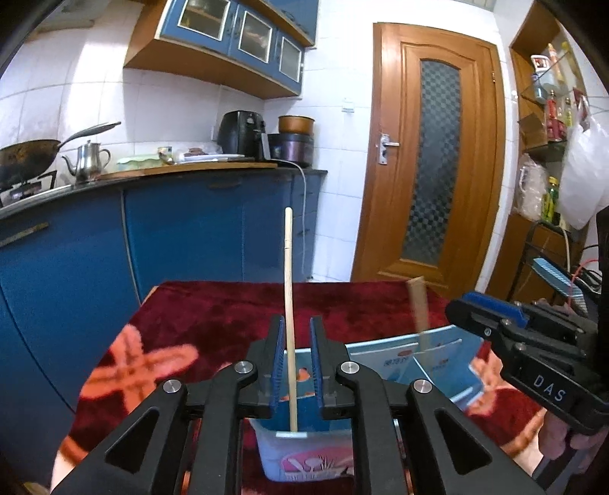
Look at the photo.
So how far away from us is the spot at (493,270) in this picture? 1.046 m or so.
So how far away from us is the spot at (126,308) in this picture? 0.502 m or so.
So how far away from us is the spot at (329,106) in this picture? 1.279 m or so.
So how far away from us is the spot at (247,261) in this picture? 0.986 m or so.
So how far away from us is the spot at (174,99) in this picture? 0.851 m or so.
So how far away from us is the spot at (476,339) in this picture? 0.157 m or so.
